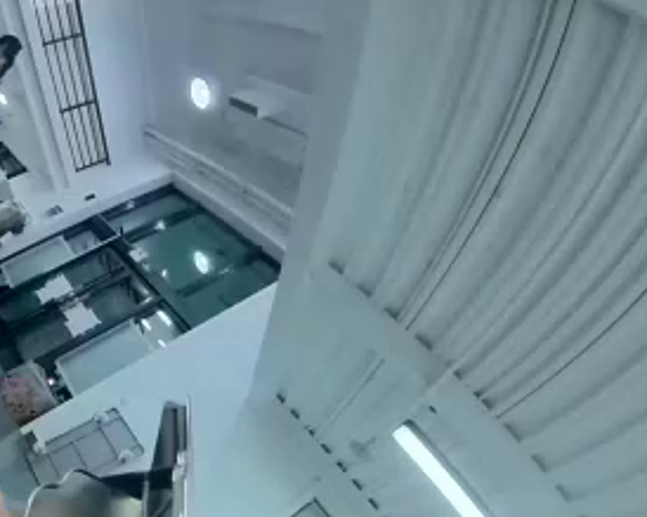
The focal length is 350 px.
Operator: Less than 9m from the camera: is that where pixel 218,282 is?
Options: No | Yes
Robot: Yes
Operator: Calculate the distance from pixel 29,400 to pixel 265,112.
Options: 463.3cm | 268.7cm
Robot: 463.3cm
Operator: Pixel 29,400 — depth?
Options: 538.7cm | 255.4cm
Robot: 255.4cm
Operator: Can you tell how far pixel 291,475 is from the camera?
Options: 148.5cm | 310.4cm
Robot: 310.4cm
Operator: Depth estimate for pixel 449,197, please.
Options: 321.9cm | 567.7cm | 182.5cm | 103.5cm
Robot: 182.5cm
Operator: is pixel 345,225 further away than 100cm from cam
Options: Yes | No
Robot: Yes
